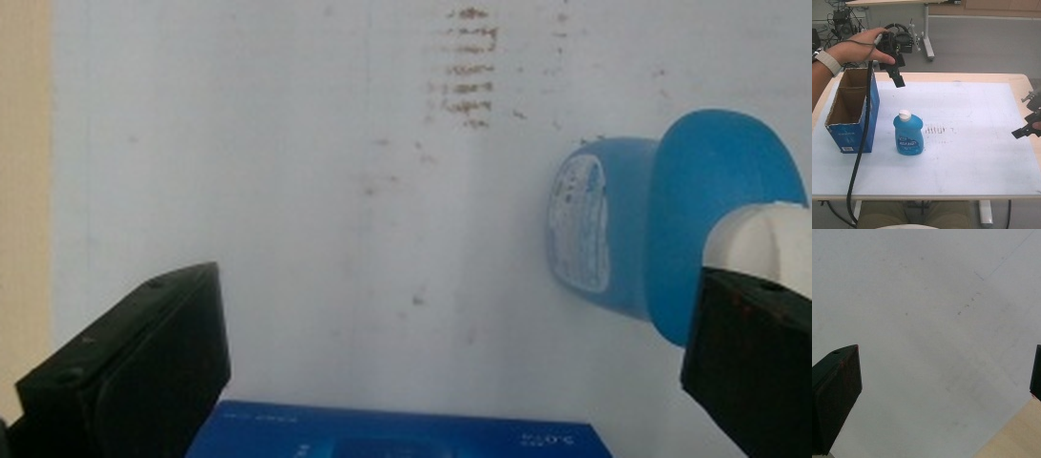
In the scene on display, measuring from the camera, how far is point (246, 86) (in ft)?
1.071

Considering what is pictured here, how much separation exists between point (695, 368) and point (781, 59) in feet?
1.035

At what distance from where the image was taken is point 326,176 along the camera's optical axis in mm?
327

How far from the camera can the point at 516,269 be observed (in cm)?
32.8

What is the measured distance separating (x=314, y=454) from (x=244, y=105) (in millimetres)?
209

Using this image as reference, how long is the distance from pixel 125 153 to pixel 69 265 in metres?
0.080

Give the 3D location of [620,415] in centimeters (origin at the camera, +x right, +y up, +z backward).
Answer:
(13.7, -11.9, -33.1)

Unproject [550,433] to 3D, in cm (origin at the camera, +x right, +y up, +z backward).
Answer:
(8.8, -12.4, -31.5)

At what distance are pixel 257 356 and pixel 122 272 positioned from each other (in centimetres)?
10.0

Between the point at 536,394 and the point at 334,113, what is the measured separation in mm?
217

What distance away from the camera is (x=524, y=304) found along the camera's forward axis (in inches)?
12.95

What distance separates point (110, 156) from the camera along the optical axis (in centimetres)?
32.9

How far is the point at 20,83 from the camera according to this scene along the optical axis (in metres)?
0.329

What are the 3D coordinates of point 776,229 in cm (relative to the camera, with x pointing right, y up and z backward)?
(9.8, 0.0, -14.0)

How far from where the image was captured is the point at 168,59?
32.7 cm

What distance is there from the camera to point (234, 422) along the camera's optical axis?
11.89 inches

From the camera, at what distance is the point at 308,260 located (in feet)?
1.080

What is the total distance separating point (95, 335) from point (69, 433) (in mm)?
15
